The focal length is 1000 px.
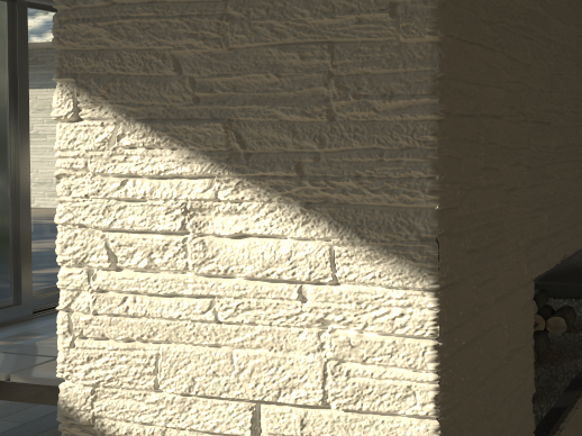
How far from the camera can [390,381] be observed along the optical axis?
1523mm

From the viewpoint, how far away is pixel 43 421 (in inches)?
171

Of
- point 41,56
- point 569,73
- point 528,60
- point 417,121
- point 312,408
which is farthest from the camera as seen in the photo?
point 41,56

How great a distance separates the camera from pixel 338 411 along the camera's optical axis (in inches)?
61.7

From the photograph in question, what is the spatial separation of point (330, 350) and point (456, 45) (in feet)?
1.68

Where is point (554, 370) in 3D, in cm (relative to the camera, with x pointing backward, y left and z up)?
(-322, -86, -50)

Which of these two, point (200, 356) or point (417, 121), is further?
point (200, 356)

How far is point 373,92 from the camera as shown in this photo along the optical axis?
1.49 metres

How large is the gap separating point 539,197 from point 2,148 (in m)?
5.07

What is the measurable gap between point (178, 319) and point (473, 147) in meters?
0.56

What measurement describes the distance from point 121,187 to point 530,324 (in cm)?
89

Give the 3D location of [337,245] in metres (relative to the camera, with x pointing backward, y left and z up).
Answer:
(-1.54, -0.07, -0.04)

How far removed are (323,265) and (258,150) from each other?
0.69 ft

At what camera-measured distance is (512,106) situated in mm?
1861

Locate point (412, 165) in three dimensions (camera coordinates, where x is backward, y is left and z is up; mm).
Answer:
(-1476, -182, 78)

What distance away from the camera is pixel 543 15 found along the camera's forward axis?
2123mm

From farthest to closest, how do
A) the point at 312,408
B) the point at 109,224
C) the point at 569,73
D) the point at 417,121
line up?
the point at 569,73
the point at 109,224
the point at 312,408
the point at 417,121

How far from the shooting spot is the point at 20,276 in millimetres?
6707

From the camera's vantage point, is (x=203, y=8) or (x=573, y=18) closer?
(x=203, y=8)

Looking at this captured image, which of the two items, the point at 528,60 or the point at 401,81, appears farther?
the point at 528,60

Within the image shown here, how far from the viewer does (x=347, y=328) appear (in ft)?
5.10

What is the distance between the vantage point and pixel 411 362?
4.92ft

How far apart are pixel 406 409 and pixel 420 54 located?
21.1 inches
